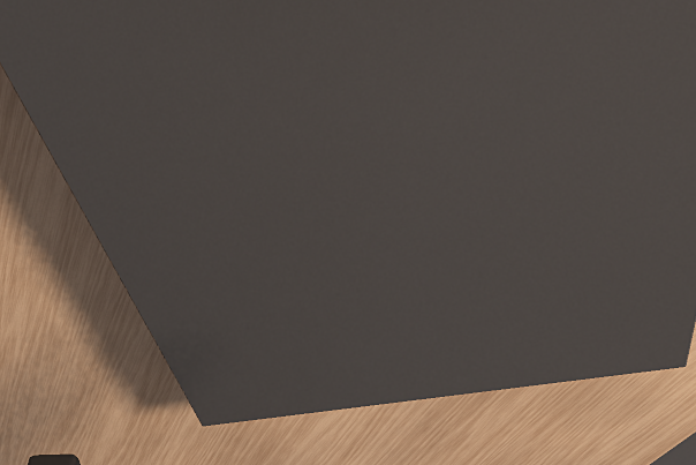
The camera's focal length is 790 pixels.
The side-to-side move that centers the gripper on the surface at (479, 24) is 27 millimeters to the right.
The remaining forward travel before the fingers are even with the box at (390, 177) is 96 millimeters.
Only counting the approach direction, the surface at (479, 24) is forward of the fingertip plane by 94 millimeters.
